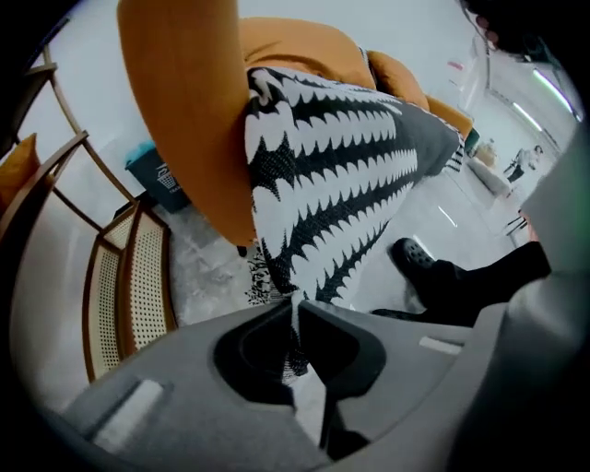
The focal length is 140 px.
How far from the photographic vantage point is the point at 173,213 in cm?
54.1

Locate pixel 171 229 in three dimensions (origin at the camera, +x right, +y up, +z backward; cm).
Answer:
(-54.6, 2.2, -49.6)

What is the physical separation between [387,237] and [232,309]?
1.885ft

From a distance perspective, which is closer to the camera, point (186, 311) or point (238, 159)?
point (238, 159)

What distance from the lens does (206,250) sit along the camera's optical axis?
0.456 meters

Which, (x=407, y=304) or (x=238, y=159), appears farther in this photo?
(x=407, y=304)

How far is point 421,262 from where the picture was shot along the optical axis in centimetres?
34.9

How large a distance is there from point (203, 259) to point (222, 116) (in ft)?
1.574

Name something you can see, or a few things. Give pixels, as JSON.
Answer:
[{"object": "cloth", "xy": [341, 176]}]

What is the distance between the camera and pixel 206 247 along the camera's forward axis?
1.515ft

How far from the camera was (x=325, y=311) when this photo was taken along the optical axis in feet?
0.277

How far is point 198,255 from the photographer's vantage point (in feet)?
1.456

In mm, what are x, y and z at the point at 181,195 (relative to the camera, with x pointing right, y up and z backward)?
(-519, 174, -516)

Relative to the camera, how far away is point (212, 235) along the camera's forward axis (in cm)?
49.0

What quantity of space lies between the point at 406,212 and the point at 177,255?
956 mm

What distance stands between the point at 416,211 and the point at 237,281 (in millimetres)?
790

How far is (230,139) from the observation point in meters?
0.105

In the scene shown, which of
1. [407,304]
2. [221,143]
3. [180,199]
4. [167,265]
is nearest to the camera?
[221,143]
